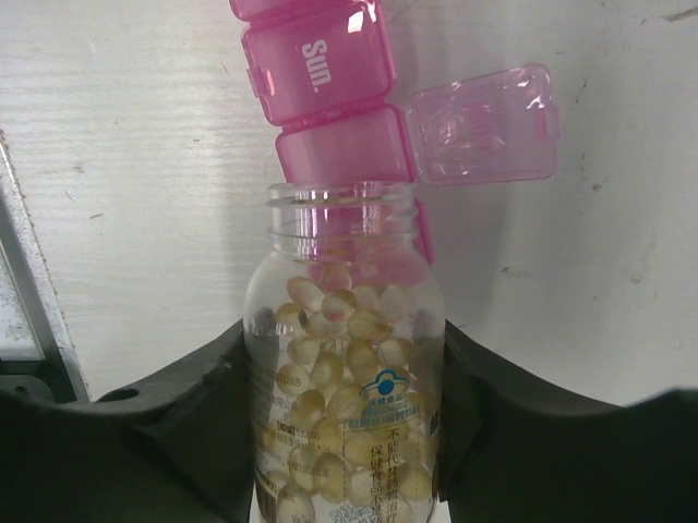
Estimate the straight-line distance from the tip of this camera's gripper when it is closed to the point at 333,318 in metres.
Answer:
0.061

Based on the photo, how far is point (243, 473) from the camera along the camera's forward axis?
10.5 centimetres

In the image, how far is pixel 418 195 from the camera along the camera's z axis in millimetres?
153

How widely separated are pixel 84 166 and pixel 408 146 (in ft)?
0.385

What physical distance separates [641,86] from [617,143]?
0.018m

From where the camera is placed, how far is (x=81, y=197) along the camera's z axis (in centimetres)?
15.8

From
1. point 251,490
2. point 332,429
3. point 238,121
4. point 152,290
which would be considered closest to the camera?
point 332,429

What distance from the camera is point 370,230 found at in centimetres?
9.2

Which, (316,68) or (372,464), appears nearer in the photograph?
(372,464)

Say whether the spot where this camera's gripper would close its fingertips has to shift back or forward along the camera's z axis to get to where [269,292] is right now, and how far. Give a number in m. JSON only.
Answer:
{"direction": "back", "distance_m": 0.056}

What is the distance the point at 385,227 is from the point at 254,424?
0.191 ft

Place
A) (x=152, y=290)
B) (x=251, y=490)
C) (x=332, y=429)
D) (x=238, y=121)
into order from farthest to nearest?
(x=152, y=290)
(x=238, y=121)
(x=251, y=490)
(x=332, y=429)

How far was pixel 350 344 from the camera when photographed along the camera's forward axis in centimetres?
8.8

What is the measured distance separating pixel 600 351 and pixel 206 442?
161 mm

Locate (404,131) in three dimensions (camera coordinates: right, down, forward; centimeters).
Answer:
(1.6, -3.9, 12.5)

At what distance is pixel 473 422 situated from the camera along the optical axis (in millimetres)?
83

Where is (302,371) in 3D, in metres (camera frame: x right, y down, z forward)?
(-0.010, 0.022, 0.090)

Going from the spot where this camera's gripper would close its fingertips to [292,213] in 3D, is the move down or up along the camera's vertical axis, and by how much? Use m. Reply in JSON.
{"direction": "up", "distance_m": 0.029}

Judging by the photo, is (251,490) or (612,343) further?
(612,343)

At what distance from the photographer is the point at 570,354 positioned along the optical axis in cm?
17.5

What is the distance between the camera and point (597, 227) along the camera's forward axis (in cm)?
15.4

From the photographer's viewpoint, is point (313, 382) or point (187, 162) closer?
point (313, 382)

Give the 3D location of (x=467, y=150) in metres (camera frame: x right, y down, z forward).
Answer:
(0.034, -0.033, 0.122)

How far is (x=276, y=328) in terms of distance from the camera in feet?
0.301

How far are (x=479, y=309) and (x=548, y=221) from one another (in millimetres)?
42

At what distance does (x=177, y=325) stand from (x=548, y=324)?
153mm

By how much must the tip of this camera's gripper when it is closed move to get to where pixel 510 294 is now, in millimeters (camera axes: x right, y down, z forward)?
(64, -6, 16)
